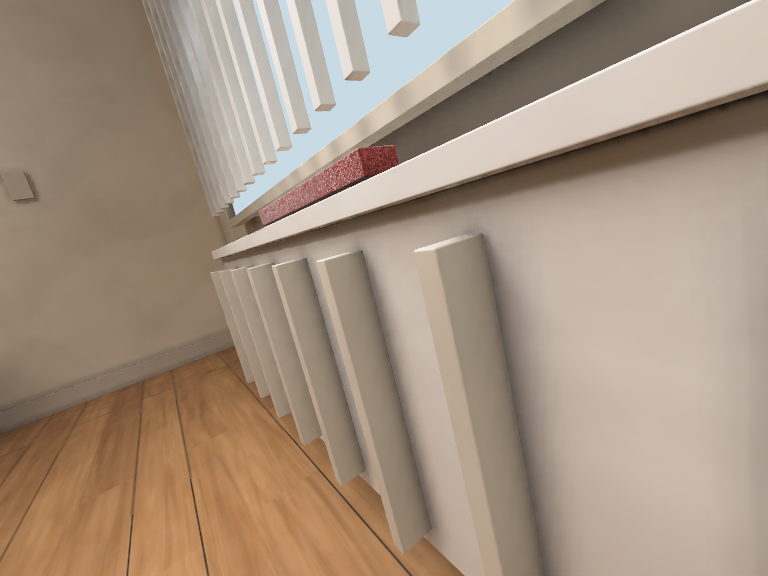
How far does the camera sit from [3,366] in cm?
161.0

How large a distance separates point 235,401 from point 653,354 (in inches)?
55.42

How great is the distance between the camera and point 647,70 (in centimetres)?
14.5

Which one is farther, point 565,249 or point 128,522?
point 128,522

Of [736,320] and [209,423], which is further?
[209,423]

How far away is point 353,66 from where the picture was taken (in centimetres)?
45.4

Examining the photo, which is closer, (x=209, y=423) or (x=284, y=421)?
(x=284, y=421)

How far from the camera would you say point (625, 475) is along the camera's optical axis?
0.23 metres

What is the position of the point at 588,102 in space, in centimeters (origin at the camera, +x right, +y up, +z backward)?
(10.1, 9.2, -16.6)

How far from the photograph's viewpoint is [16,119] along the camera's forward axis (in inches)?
63.65

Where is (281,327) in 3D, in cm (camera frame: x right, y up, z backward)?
(-22.3, -8.6, -73.1)

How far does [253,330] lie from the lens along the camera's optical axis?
875 mm

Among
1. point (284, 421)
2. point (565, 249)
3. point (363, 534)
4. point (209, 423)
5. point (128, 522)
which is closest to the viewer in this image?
point (565, 249)

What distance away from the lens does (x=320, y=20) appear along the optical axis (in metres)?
0.65

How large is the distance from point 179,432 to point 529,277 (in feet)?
4.41

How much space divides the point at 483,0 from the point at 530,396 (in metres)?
0.45

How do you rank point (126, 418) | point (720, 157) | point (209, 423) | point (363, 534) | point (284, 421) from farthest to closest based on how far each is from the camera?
point (126, 418) → point (209, 423) → point (284, 421) → point (363, 534) → point (720, 157)

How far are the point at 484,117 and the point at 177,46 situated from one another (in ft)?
4.03

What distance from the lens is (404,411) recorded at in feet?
1.49

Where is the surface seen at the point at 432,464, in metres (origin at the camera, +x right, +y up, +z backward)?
(0.063, -0.229, -0.436)

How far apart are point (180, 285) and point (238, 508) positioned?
1630 millimetres

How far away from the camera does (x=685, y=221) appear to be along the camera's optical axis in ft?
0.54

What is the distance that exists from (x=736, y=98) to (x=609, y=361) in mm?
147
